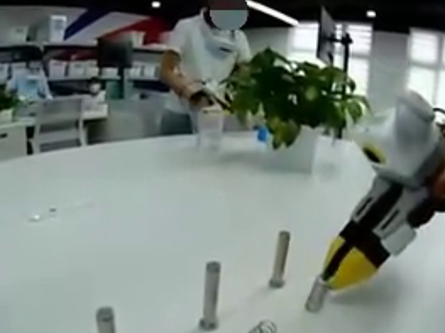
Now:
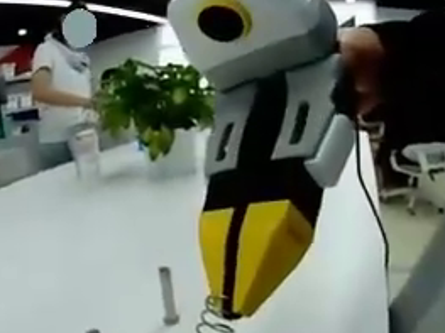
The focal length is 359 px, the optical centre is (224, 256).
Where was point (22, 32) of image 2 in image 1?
[156, 5]
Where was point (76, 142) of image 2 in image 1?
[201, 116]
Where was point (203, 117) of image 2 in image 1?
[329, 120]
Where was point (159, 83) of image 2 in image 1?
[294, 77]
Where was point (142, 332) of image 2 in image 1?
[249, 286]
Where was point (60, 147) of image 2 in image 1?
[181, 119]
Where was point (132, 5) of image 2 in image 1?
[271, 3]
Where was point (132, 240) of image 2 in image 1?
[246, 213]
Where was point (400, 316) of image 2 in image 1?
out of view
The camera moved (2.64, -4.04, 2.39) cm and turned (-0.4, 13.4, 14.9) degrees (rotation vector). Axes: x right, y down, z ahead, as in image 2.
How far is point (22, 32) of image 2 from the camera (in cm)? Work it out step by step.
Match in image 1: (156, 5)
Lens distortion: too large to triangulate
Estimated depth ≈ 448.3 cm
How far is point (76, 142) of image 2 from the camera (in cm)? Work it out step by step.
Match in image 1: (201, 116)
Lens distortion: too large to triangulate
Estimated depth ≈ 100.1 cm
